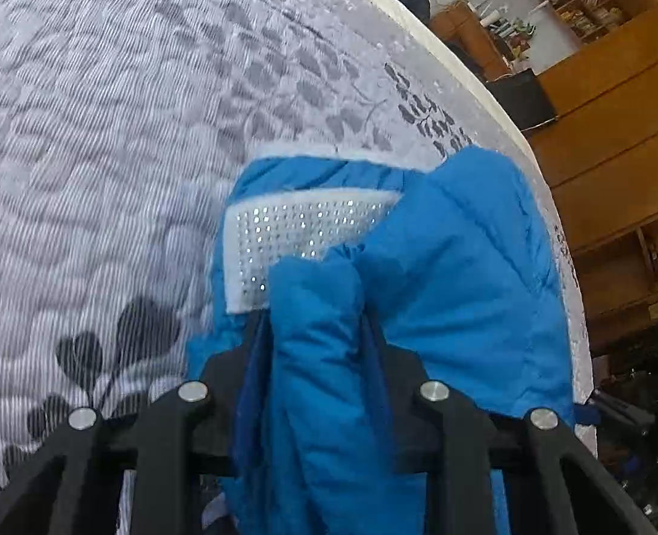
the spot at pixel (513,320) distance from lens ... 13cm
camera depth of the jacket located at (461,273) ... 13cm
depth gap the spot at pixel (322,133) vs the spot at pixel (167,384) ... 13cm
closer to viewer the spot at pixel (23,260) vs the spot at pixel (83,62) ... The spot at pixel (23,260)
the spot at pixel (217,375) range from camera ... 8cm
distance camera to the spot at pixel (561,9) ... 208cm
